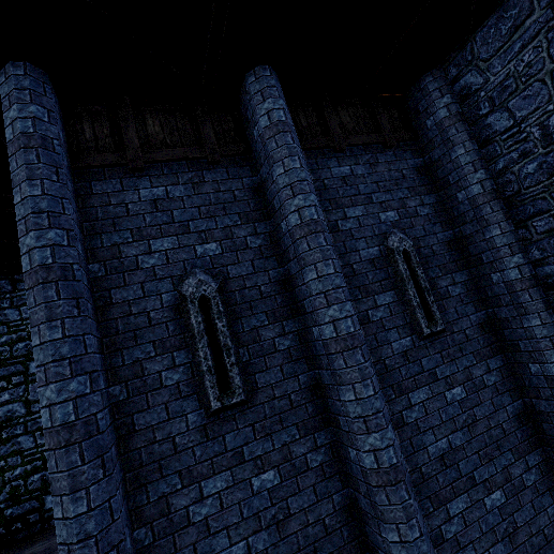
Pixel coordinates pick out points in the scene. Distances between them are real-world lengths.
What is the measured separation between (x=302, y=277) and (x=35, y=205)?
122 inches

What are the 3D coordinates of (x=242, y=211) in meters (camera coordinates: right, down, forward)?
(-0.51, -0.99, 5.06)

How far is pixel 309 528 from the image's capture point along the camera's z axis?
14.3 ft

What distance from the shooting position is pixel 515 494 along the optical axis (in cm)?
535

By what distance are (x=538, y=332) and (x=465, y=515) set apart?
2.86 meters

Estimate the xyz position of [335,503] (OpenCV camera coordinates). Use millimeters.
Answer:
(743, 2840, 4524)

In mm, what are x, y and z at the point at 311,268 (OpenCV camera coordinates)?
(437, -120, 4382)

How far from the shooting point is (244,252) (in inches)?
194

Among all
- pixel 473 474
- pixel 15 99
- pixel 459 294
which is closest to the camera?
pixel 15 99

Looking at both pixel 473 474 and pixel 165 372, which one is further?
pixel 473 474

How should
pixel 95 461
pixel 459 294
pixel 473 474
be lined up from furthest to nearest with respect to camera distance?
pixel 459 294, pixel 473 474, pixel 95 461

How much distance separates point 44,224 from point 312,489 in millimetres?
4367

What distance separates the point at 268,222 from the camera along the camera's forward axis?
515 cm

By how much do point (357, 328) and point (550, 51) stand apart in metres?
4.65

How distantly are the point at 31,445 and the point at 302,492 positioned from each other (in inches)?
347

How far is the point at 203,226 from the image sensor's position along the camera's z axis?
4822mm

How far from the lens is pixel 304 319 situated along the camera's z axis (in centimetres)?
477

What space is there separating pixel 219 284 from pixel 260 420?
71.6 inches

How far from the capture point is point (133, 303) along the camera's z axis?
432 centimetres

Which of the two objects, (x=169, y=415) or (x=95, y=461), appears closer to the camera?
(x=95, y=461)

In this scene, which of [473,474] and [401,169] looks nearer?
[473,474]

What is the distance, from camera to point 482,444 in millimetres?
5380

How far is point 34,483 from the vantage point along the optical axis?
937cm
